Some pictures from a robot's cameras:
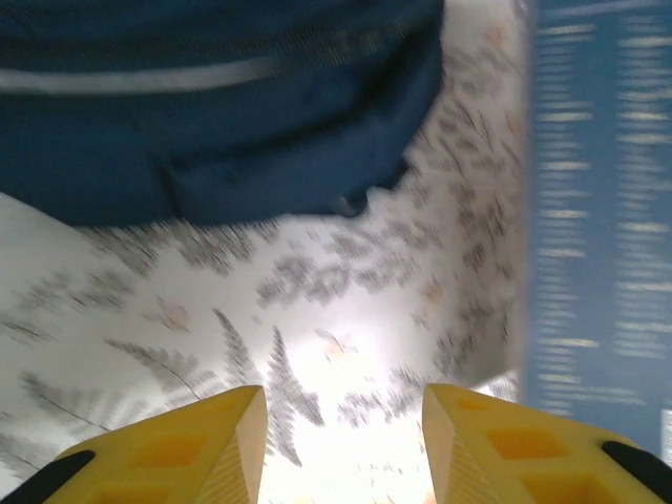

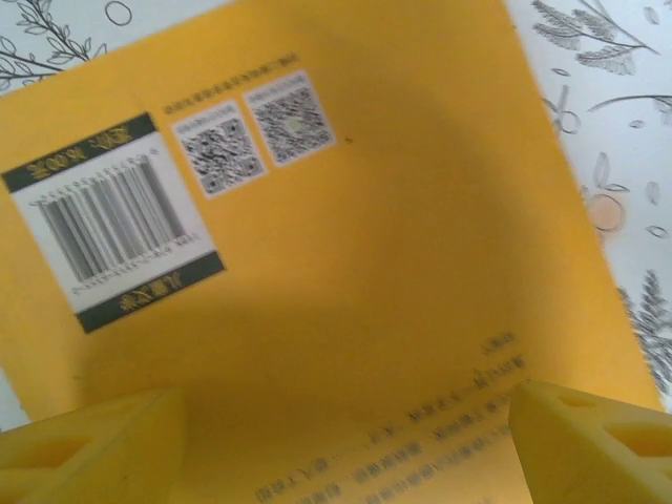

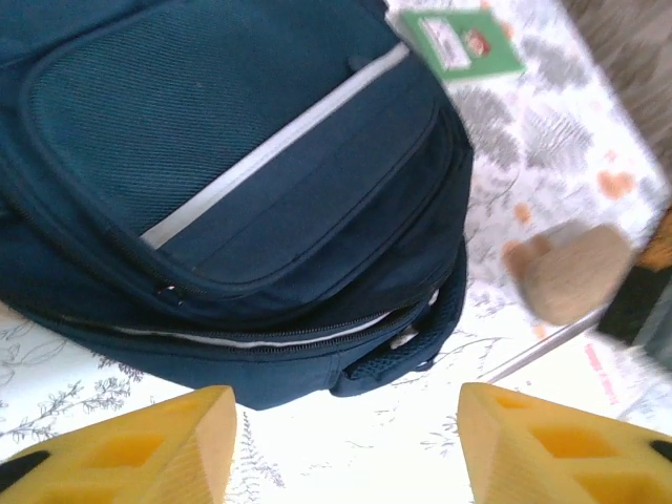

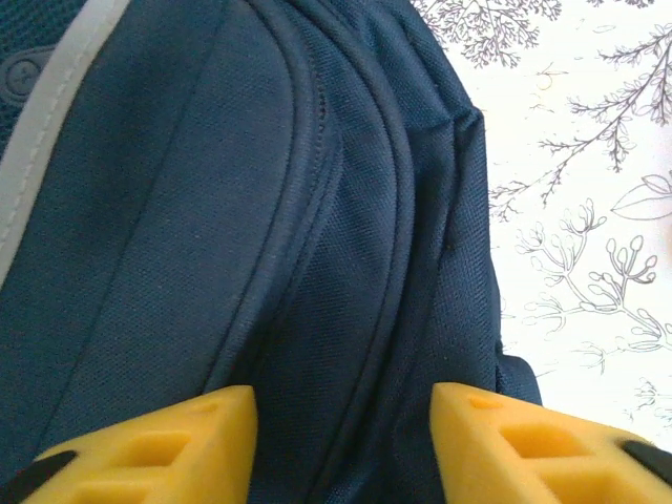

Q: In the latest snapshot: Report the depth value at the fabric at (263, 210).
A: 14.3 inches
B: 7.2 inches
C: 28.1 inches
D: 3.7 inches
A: D
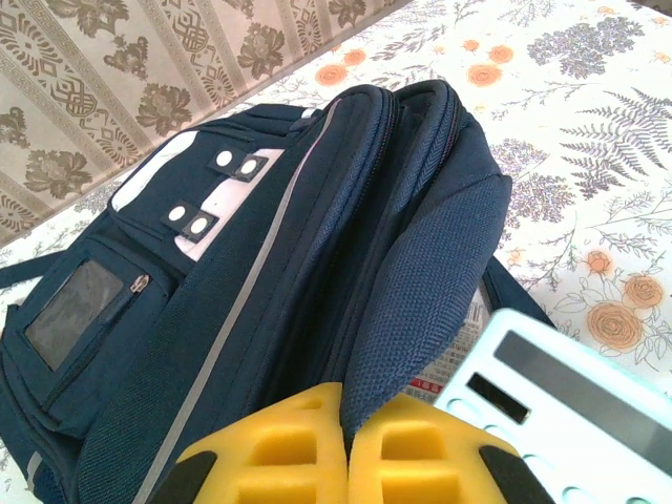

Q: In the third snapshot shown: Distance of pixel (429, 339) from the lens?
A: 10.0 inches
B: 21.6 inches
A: A
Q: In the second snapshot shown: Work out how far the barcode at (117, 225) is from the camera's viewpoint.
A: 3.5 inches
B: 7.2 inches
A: A
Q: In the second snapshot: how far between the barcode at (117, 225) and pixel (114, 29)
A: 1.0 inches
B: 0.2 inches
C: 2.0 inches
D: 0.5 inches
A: C
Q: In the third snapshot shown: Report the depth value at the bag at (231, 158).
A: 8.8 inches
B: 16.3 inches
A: A
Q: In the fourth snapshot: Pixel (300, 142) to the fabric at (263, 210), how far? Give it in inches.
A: 0.7 inches
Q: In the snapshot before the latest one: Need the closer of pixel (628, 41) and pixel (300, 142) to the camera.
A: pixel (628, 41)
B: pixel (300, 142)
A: B
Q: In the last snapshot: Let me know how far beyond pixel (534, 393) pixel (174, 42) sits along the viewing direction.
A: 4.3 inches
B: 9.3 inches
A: B
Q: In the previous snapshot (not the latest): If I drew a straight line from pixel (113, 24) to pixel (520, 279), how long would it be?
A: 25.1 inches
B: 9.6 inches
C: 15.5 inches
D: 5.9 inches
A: D
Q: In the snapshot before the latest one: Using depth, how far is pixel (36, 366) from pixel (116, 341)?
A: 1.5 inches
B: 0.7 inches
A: B
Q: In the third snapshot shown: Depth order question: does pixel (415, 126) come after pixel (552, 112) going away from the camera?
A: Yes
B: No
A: B
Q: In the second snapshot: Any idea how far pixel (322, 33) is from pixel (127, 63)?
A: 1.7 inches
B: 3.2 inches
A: A
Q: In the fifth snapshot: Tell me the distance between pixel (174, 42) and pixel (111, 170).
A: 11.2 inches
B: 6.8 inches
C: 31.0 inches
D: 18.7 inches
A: B
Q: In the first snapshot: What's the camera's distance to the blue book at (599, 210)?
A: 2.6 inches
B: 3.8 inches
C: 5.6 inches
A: C
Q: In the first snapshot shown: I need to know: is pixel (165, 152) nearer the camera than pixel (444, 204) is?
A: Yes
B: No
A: A
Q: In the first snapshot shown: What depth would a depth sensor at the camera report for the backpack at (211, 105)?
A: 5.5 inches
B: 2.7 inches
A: A
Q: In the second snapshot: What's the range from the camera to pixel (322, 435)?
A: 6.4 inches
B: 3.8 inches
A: B
